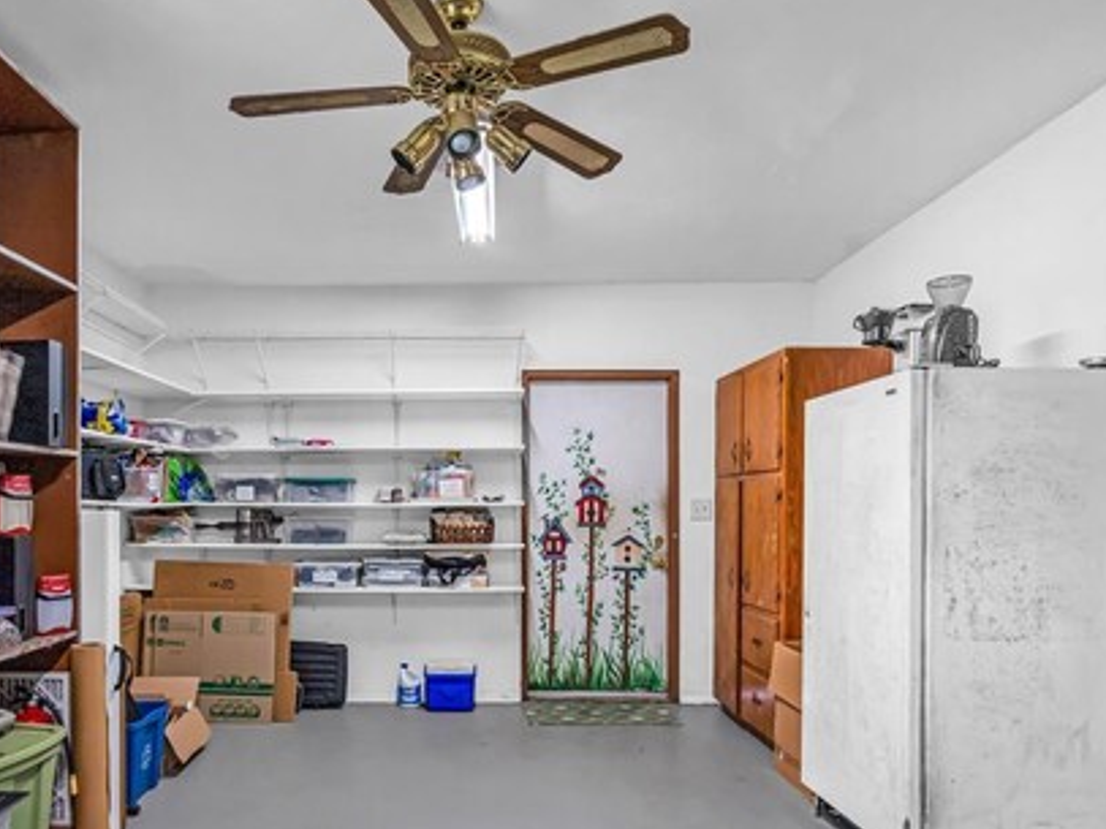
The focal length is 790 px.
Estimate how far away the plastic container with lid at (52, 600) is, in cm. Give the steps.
Edge pixels: (54, 573), (54, 633)
Real size ≈ 19.4 cm
Size in pixels = 633 - 573 = 60 px
Distance from the camera = focal length × real size / size in pixels = 790 × 19.4 / 60 = 255.4 cm
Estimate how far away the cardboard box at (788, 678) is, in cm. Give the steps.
Edge pixels: (787, 642), (785, 703)
Real size ≈ 28.5 cm
Size in pixels = √((787 - 785)² + (703 - 642)²) = 61 px
Distance from the camera = focal length × real size / size in pixels = 790 × 28.5 / 61 = 369.1 cm
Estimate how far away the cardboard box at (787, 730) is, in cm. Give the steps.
Edge pixels: (787, 703), (787, 756)
Real size ≈ 24.8 cm
Size in pixels = 756 - 703 = 53 px
Distance from the camera = focal length × real size / size in pixels = 790 × 24.8 / 53 = 369.7 cm
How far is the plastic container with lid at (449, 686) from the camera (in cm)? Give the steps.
Edge pixels: (423, 689), (476, 689)
Real size ≈ 33.0 cm
Size in pixels = 476 - 423 = 53 px
Distance from the camera = focal length × real size / size in pixels = 790 × 33.0 / 53 = 491.9 cm
